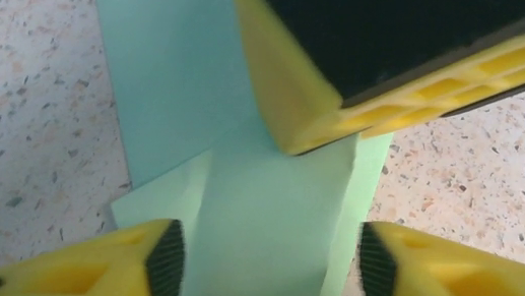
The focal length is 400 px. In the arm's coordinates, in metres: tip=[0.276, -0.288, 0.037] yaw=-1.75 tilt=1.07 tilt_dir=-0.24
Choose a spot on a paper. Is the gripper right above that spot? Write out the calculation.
Paper: pixel (170, 32)
Where the gripper would land: (264, 258)
Offset right in the picture ≈ -0.039 m
Offset up in the picture ≈ 0.086 m
Picture right, in the arm's axes = (cos(yaw), sin(yaw)) = (cos(-1.75), sin(-1.75)) = (-0.178, -0.984)
Picture up, in the arm's axes = (-sin(yaw), cos(yaw)) = (0.984, -0.178)
Move = offset right · picture right + offset up · picture up = -0.039 · (-0.178, -0.984) + 0.086 · (0.984, -0.178) = (0.092, 0.023) m
Target = tip + move = (0.276, -0.288) + (0.092, 0.023) = (0.368, -0.265) m
Distance to move = √(0.092² + 0.023²) = 0.095 m
Lined up (within 0.02 m)? 0.095 ≥ 0.02, so no
